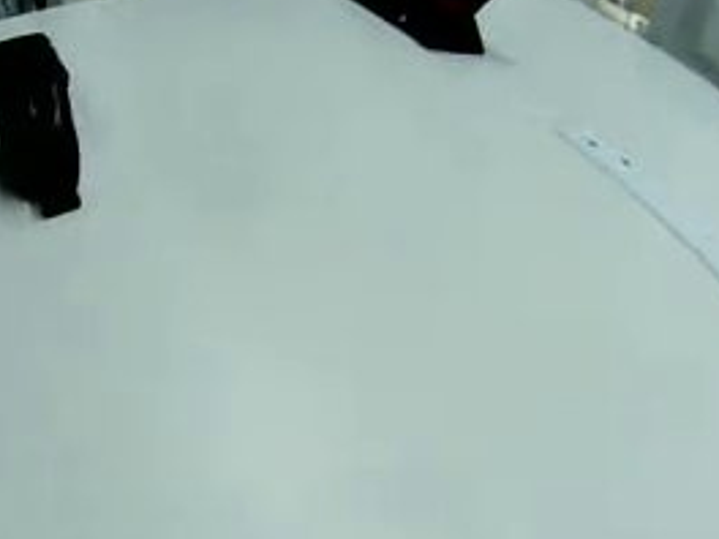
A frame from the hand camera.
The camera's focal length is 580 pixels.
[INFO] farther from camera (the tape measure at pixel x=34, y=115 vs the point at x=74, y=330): The tape measure at pixel x=34, y=115
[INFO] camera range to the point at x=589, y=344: 11.7 inches
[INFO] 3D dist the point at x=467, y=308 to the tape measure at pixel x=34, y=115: 10.2 inches
